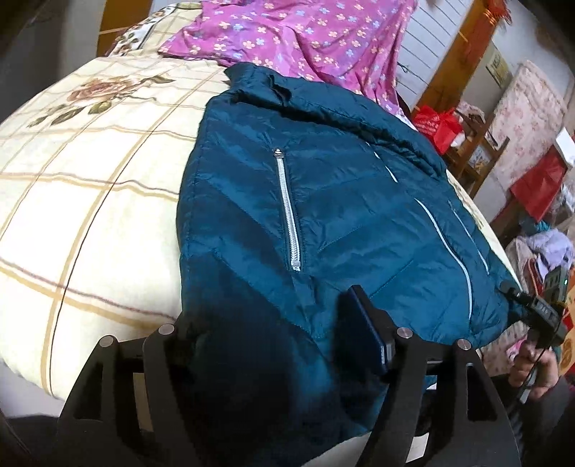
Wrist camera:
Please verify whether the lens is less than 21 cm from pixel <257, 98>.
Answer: No.
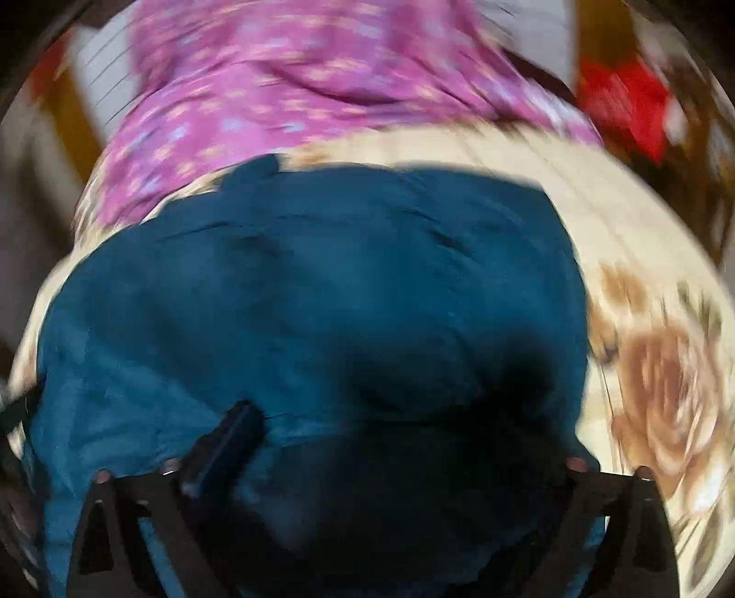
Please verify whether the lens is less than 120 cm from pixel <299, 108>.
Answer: Yes.
